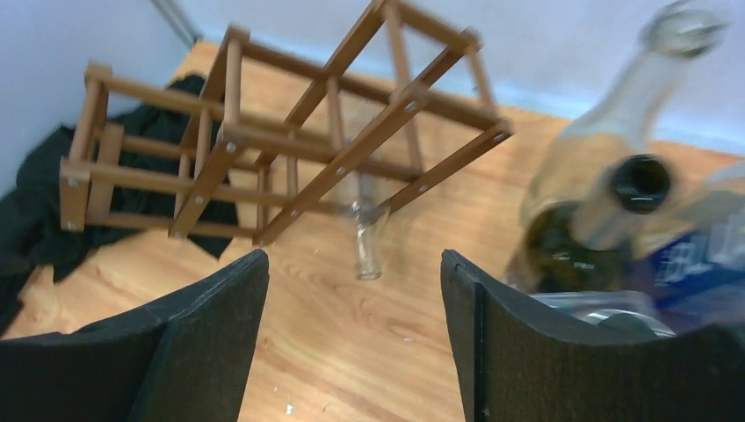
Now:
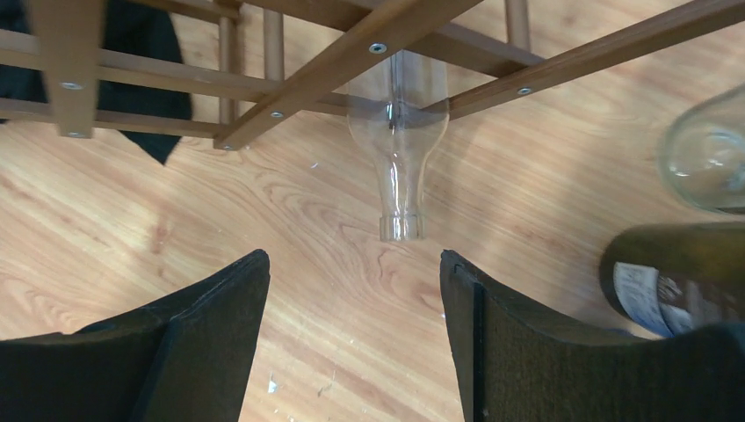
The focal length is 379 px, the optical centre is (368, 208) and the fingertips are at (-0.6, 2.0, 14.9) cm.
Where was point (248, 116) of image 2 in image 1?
[275, 219]
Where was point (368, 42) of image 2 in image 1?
[338, 166]
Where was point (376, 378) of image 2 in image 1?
[364, 391]
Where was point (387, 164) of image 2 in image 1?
[356, 230]
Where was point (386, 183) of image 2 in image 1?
[356, 245]
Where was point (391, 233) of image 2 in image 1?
[362, 270]
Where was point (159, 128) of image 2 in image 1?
[219, 232]
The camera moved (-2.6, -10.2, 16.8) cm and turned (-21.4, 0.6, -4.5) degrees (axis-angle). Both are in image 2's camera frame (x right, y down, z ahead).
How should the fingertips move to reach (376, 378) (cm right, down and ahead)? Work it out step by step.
Match in image 1: (364, 391)
Lens distortion: small
With the camera's turn undone = (364, 391) rotated by (21.4, -0.6, 4.5) degrees = (353, 236)
Parallax in y = 236 − 378 = -142 px
Pixels from centre = 236 − 208 = 28 px
Depth = (focal length × move down − pixels from centre × move ahead) ÷ parallax = (379 × (-10.2) − 28 × 16.8) ÷ (-142) = (-3865.8 − 470.4) ÷ (-142) = -4336.2 ÷ (-142) = 30.5 cm
Right of the camera = (x − centre x) × depth ÷ focal length = (376 − 368) × 30.5 ÷ 379 = 0.6 cm
Down from the camera = (y − centre y) × depth ÷ focal length = (378 − 208) × 30.5 ÷ 379 = 13.7 cm
Offset = (right, down, depth) − fingertips = (0.6, 13.7, 30.5) − (-0.6, 2.0, 14.9) = (1.2, 11.7, 15.6) cm
Between the fingers? no
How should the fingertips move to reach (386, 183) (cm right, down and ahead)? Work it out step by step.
Match in image 1: (356, 245)
Lens distortion: small
With the camera's turn undone = (356, 245) rotated by (21.4, -0.6, 4.5) degrees = (354, 99)
Parallax in y = 99 − 183 = -84 px
Pixels from centre = 99 − 208 = -109 px
Depth = (focal length × move down − pixels from centre × move ahead) ÷ parallax = (379 × (-10.2) − (-109) × 16.8) ÷ (-84) = (-3865.8 − (-1831.2)) ÷ (-84) = -2034.6 ÷ (-84) = 24.2 cm
Right of the camera = (x − centre x) × depth ÷ focal length = (386 − 368) × 24.2 ÷ 379 = 1.1 cm
Down from the camera = (y − centre y) × depth ÷ focal length = (183 − 208) × 24.2 ÷ 379 = -1.6 cm
Offset = (right, down, depth) − fingertips = (1.1, -1.6, 24.2) − (-0.6, 2.0, 14.9) = (1.7, -3.6, 9.3) cm
Between the fingers? no
